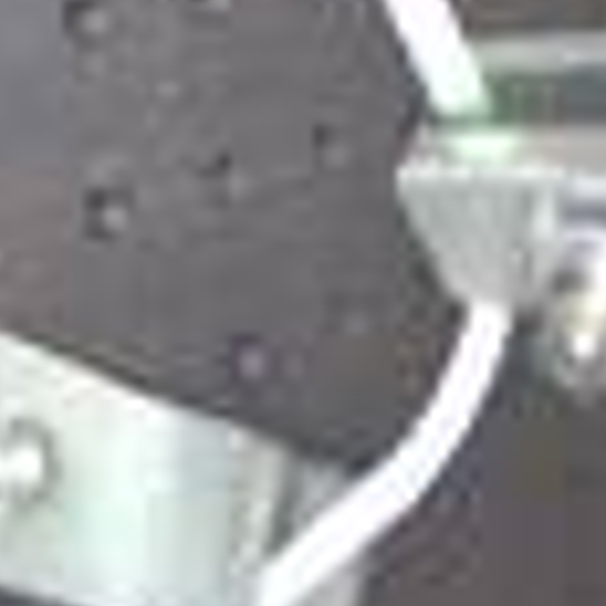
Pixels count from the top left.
### Any fixture in view? Return a boolean.
true

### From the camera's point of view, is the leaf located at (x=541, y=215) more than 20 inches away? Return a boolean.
not in frame

